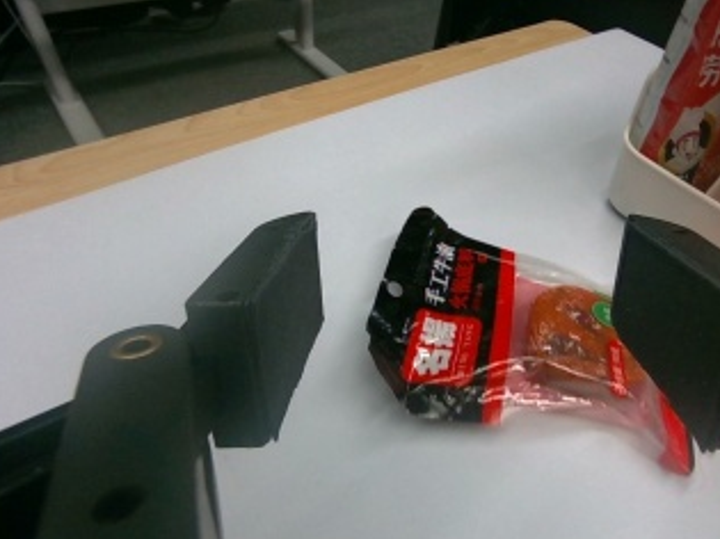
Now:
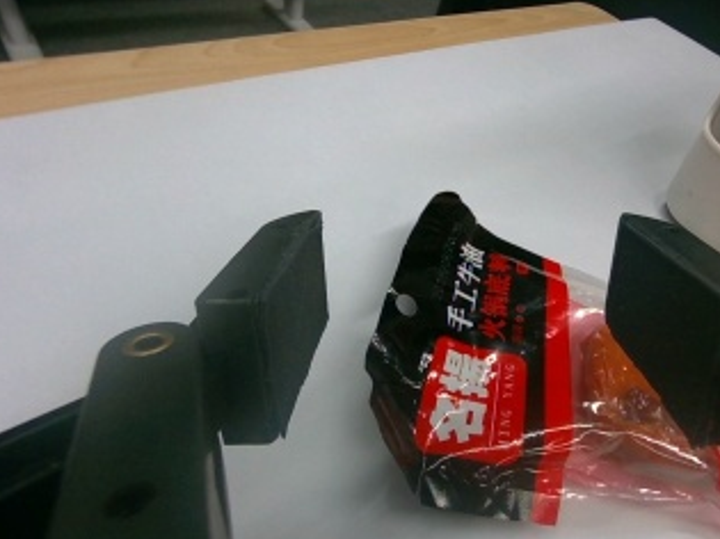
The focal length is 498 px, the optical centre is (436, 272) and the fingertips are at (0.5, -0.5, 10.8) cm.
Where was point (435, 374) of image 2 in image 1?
[416, 334]
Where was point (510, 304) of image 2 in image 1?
[472, 284]
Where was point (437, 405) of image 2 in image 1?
[418, 353]
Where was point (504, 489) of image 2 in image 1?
[461, 402]
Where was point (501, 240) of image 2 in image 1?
[468, 239]
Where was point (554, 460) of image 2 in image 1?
[495, 382]
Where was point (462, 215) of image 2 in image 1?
[436, 223]
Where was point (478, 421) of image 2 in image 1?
[445, 361]
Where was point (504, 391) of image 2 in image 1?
[464, 342]
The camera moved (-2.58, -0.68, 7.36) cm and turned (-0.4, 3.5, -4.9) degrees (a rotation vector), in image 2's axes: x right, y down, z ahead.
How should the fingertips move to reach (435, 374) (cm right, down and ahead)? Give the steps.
Same point in image 1: (416, 334)
Lens distortion: small
Without the rotation = (416, 334) rotated by (0.4, -3.5, 4.9) degrees = (380, 328)
Parallax in x = 380 - 435 = -55 px
Pixels from centre = 380 - 436 = -56 px
Depth = (focal length * move right - pixels from centre * move ahead) / parallax = (498 * (-2.58) - (-56) * 7.36) / (-55) = (-1284.84 - (-412.16)) / (-55) = -872.68 / (-55) = 15.9 cm
Right of the camera = (x - centre x) * depth / focal length = (435 - 436) * 15.9 / 498 = 0.0 cm
Down from the camera = (y - centre y) * depth / focal length = (374 - 272) * 15.9 / 498 = 3.3 cm
Offset = (right, down, depth) - fingertips = (0.0, 3.3, 15.9) - (0.5, -0.5, 10.8) = (-0.5, 3.8, 5.1) cm
Between the fingers? no
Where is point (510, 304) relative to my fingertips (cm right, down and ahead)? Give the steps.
Same point in image 1: (472, 284)
Lens distortion: small
Without the rotation = (472, 284) rotated by (0.4, -3.5, 4.9) degrees = (441, 282)
Parallax in x = 441 - 510 = -69 px
Pixels from centre = 441 - 436 = 5 px
Depth = (focal length * move right - pixels from centre * move ahead) / parallax = (498 * (-2.58) - 5 * 7.36) / (-69) = (-1284.84 - 36.8) / (-69) = -1321.64 / (-69) = 19.2 cm
Right of the camera = (x - centre x) * depth / focal length = (510 - 436) * 19.2 / 498 = 2.9 cm
Down from the camera = (y - centre y) * depth / focal length = (304 - 272) * 19.2 / 498 = 1.2 cm
Offset = (right, down, depth) - fingertips = (2.9, 1.2, 19.2) - (0.5, -0.5, 10.8) = (2.4, 1.7, 8.4) cm
Between the fingers? no
